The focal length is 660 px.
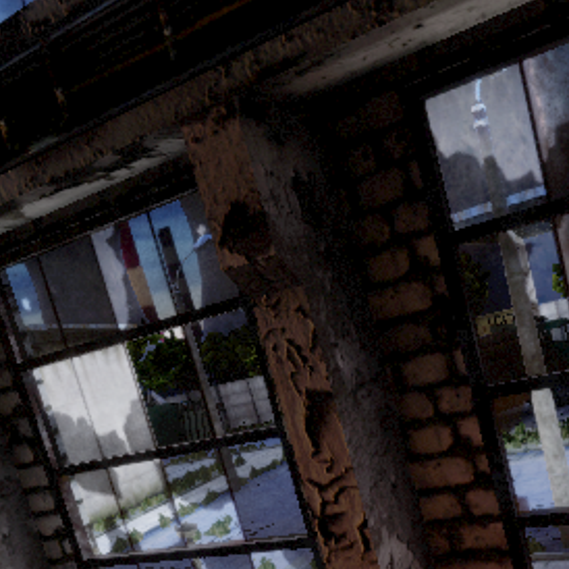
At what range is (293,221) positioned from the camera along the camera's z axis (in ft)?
14.0

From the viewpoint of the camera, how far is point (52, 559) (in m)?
6.93

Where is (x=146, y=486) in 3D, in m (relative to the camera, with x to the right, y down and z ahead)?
(-6.29, 9.61, 31.34)

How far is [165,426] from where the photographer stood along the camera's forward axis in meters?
49.3

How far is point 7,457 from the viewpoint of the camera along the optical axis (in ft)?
23.1

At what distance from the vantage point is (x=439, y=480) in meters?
4.57

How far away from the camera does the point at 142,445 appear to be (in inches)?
1257

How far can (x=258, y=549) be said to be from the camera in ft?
18.2

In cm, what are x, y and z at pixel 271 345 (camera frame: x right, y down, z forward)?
(-6, 42, 431)

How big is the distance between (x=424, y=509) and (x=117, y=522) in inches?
1043

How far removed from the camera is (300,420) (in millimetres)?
4234

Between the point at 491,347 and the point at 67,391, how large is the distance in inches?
704

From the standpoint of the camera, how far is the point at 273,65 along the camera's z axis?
13.0 feet

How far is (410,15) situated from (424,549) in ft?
11.2

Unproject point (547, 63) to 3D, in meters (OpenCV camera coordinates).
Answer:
(1.95, -1.58, 4.99)

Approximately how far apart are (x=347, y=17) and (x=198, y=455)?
40519mm

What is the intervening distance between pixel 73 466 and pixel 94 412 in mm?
24923
